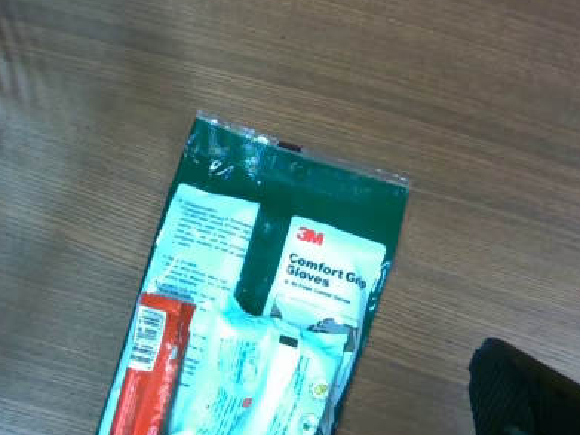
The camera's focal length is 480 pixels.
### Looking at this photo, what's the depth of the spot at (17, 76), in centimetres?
28.7 cm

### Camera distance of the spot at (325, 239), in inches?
11.9 in

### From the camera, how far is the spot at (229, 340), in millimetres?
252 mm

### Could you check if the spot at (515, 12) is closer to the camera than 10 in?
no

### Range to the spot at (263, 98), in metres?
0.313 m

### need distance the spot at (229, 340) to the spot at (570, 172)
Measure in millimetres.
250 mm

